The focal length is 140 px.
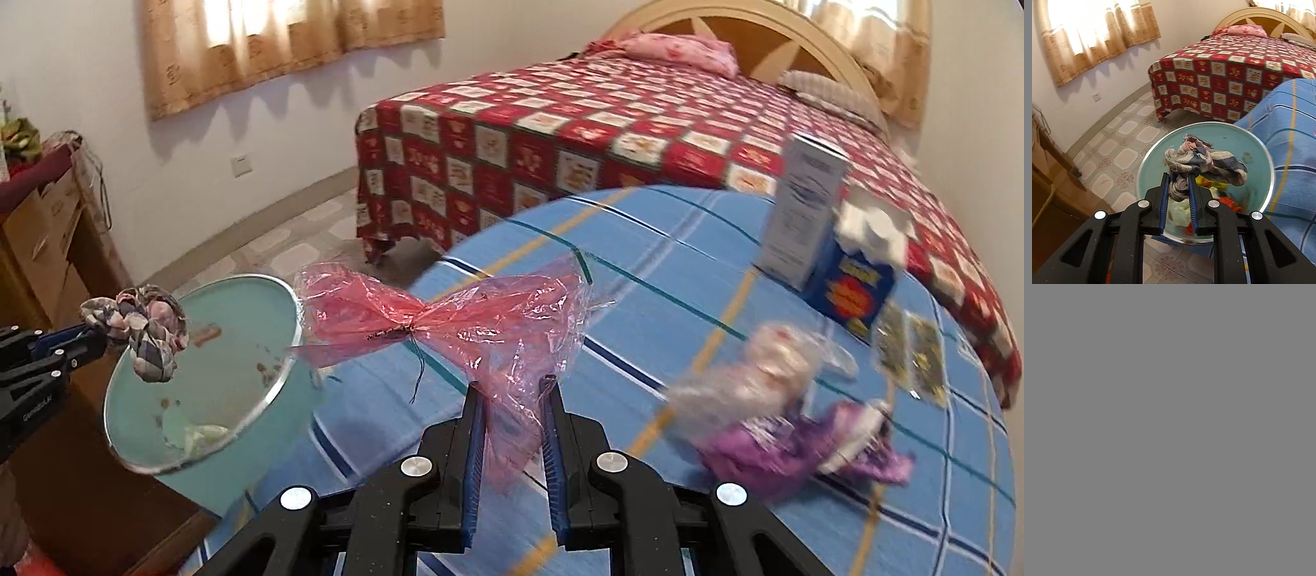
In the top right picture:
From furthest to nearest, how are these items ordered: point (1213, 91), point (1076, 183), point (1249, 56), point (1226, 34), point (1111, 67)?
point (1226, 34)
point (1111, 67)
point (1213, 91)
point (1249, 56)
point (1076, 183)

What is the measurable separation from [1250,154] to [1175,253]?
65.3cm

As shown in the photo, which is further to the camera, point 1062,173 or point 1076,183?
point 1076,183

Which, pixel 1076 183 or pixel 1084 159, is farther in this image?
pixel 1084 159

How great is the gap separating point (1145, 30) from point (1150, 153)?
197.1 cm

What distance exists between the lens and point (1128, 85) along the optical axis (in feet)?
5.49

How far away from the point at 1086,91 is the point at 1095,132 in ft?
1.58

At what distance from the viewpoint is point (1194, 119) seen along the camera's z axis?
1.23 m

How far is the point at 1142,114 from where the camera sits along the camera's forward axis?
152.3cm

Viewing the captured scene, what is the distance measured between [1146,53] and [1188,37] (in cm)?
120.7

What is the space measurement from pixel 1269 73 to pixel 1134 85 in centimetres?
165.1

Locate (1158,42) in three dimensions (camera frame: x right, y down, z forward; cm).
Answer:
(-24.8, -153.7, 178.7)

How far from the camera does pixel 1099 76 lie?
4.260 ft

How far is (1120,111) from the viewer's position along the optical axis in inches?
66.45

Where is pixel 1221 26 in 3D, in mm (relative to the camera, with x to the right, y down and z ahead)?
(822, -2042, 1770)

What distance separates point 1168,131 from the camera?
3.999ft

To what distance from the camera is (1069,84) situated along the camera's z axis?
1.04 meters

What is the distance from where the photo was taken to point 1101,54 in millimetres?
1145

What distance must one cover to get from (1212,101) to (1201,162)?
2.696 ft

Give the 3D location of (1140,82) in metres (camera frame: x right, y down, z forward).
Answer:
(-0.478, -0.824, 1.811)

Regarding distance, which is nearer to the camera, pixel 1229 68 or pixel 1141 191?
pixel 1141 191

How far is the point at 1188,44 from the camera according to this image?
2.35 metres

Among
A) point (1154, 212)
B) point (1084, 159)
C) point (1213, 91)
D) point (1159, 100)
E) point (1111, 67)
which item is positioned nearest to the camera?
point (1154, 212)
